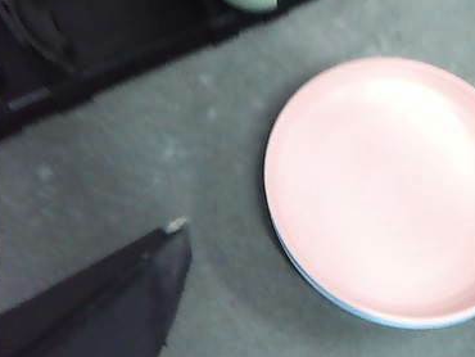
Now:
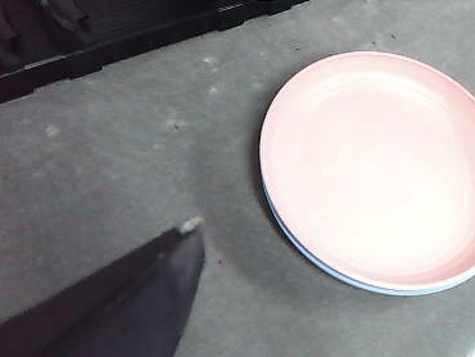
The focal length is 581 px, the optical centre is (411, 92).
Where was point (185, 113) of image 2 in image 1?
[184, 141]
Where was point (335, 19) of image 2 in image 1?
[336, 22]
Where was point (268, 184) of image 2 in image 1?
[276, 214]
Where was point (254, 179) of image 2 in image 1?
[261, 209]
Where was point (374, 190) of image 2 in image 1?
[389, 211]
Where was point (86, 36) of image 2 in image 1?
[71, 66]
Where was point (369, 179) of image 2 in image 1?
[382, 199]
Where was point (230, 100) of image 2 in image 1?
[230, 123]
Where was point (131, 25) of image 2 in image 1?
[119, 47]
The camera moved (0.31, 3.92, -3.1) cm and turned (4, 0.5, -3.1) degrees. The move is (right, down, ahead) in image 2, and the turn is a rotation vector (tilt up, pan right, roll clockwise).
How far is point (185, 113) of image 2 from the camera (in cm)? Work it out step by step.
In image 1: (184, 141)
Lens distortion: small
With the camera's turn undone = (184, 141) rotated by (-4, -0.5, 3.1) degrees = (173, 170)
Disparity in y = 170 - 113 = 57 px
Pixels from centre = 170 - 92 = 78 px
Depth = (focal length * move down - pixels from centre * move ahead) / disparity = (581 * 3.92 - 78 * (-3.1)) / 57 = (2277.52 - (-241.8)) / 57 = 2519.32 / 57 = 44.2 cm
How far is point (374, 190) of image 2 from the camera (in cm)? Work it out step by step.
In image 1: (389, 211)
Lens distortion: small
With the camera's turn undone = (389, 211) rotated by (-4, -0.5, 3.1) degrees = (376, 252)
Disparity in y = 252 - 190 = 62 px
Pixels from centre = 252 - 92 = 160 px
Depth = (focal length * move down - pixels from centre * move ahead) / disparity = (581 * 3.92 - 160 * (-3.1)) / 62 = (2277.52 - (-496)) / 62 = 2773.52 / 62 = 44.7 cm
